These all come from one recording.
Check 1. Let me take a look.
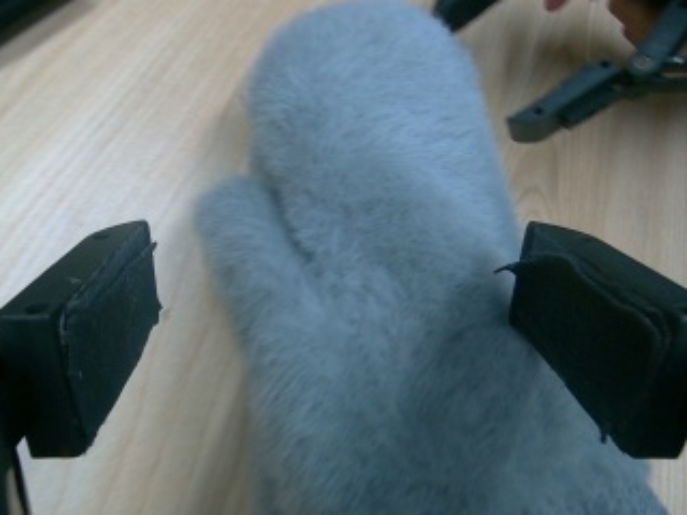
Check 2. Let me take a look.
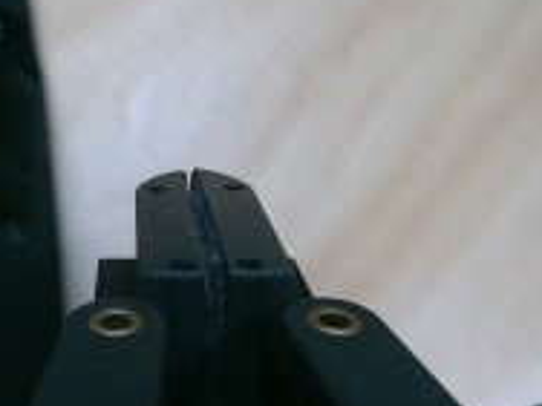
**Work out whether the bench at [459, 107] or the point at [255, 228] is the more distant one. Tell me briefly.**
The more distant is the bench at [459, 107].

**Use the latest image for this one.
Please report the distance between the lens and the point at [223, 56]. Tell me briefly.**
Around 170 mm.

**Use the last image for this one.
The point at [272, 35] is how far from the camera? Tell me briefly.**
It's 177 mm away.

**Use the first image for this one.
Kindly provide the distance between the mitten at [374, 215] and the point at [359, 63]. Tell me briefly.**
Roughly 45 mm.

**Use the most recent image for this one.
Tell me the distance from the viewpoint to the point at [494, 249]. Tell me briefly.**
Approximately 161 mm.

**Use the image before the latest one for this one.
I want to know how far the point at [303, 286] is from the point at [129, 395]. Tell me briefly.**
Around 68 mm.

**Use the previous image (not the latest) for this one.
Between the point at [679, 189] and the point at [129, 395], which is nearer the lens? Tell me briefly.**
The point at [129, 395].

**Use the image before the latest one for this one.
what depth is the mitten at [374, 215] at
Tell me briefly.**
It's roughly 117 mm from the lens.

